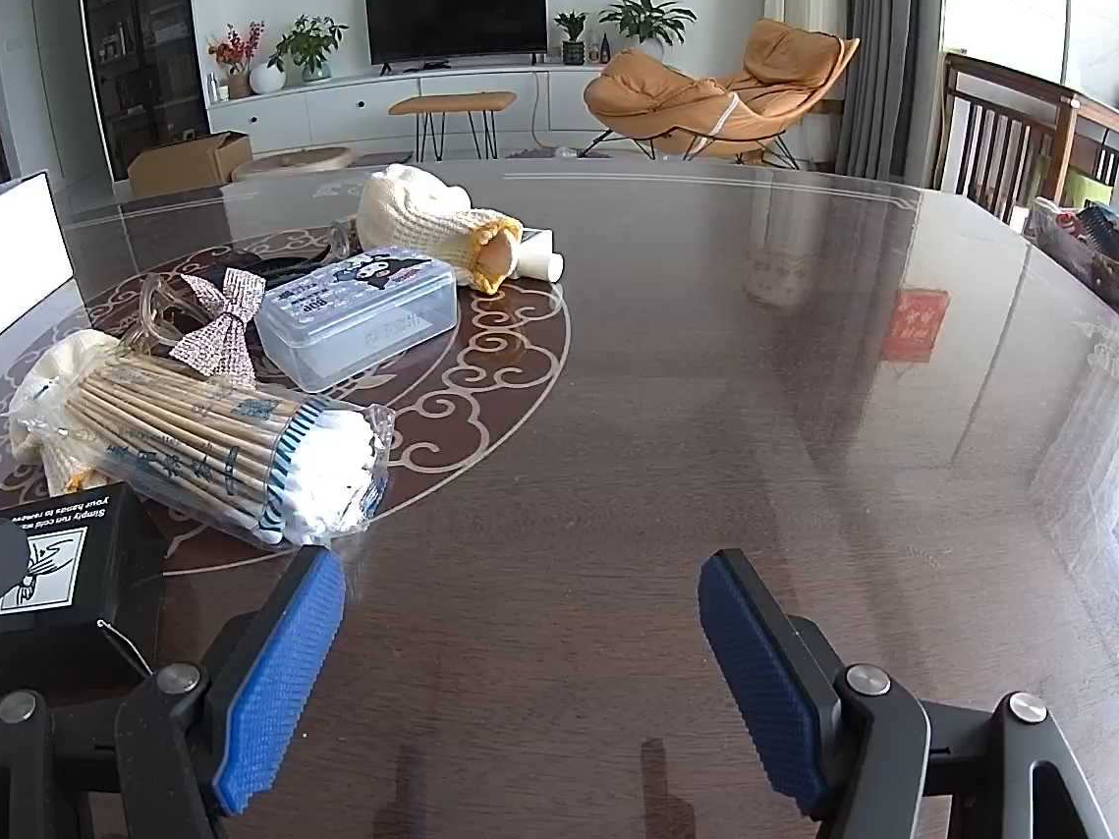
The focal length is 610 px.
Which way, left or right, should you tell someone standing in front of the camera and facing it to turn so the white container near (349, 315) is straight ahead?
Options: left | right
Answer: right
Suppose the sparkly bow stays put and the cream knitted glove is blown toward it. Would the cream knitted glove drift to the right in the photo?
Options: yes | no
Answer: no
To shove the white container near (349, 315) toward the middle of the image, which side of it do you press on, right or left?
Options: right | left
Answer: left
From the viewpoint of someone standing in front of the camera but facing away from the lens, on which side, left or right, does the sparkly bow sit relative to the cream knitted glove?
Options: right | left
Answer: left
